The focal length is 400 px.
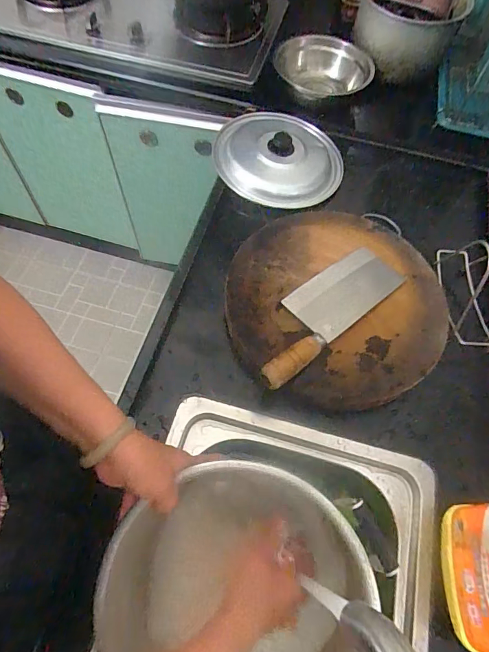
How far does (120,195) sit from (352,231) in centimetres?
90.7

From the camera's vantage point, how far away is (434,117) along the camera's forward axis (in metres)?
0.869

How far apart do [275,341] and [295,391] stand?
0.079 metres

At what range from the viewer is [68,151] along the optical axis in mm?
1205

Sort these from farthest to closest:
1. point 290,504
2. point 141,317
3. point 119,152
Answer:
point 141,317 → point 119,152 → point 290,504

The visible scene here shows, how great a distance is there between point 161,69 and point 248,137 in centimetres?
27.9

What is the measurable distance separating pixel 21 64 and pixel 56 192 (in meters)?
0.473

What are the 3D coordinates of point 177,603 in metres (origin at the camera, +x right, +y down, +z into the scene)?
(-0.077, 0.321, 0.464)

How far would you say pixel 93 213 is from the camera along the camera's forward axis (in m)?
1.448

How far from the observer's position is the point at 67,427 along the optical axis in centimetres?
36.8

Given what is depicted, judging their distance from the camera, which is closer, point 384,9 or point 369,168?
point 384,9

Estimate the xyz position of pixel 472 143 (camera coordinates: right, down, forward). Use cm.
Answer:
(48.9, -39.3, 86.3)

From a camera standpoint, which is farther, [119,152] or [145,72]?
[119,152]

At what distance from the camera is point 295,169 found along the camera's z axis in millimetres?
771

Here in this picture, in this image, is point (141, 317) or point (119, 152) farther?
point (141, 317)

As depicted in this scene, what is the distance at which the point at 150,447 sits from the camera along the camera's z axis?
0.380 metres

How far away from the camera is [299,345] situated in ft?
1.811

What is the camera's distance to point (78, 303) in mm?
1535

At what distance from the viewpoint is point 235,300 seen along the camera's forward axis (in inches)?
24.88

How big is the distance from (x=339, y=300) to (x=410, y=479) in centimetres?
27.1

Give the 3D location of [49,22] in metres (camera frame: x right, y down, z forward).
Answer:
(-0.508, -0.791, 1.045)

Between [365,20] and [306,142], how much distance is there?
0.300m

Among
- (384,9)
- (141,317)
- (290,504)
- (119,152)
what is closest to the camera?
(290,504)
